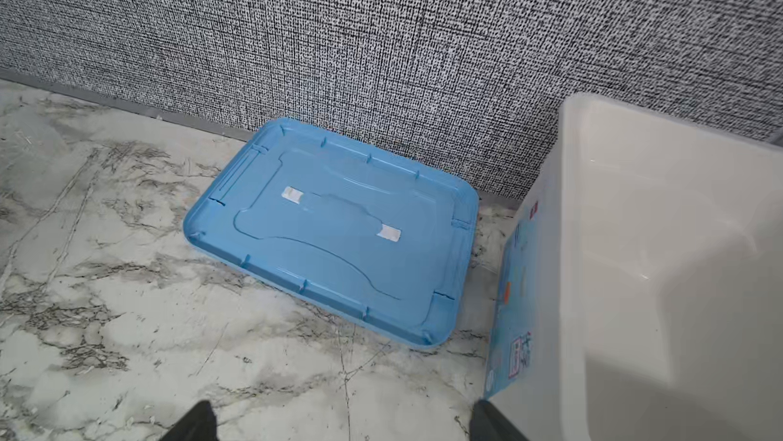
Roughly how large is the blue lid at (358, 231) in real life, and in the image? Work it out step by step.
Real size ≈ 33.5 cm
Edge pixels: (217, 177), (465, 273)
Apparent size = sqrt((465 - 217)^2 + (273 - 177)^2) = 266 px
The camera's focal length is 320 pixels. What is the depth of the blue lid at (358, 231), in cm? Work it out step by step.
Depth = focal length * real size / apparent size = 320 * 33.5 / 266 = 40.3 cm
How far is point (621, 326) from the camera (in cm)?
36.8
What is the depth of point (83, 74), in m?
0.547
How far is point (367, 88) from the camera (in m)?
0.439
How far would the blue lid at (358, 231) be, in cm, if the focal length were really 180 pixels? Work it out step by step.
Depth = focal length * real size / apparent size = 180 * 33.5 / 266 = 22.7 cm
